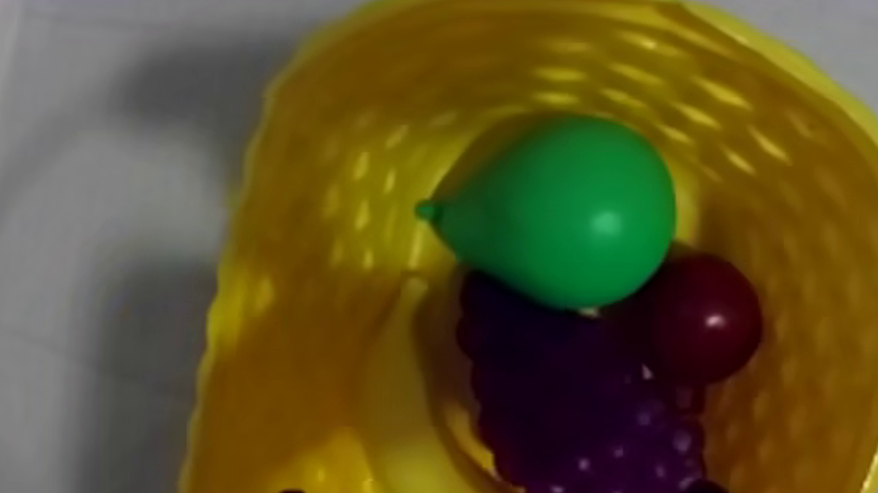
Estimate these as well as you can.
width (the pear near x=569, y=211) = 69 mm
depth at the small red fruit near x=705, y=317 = 216 mm
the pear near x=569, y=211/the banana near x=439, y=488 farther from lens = The banana
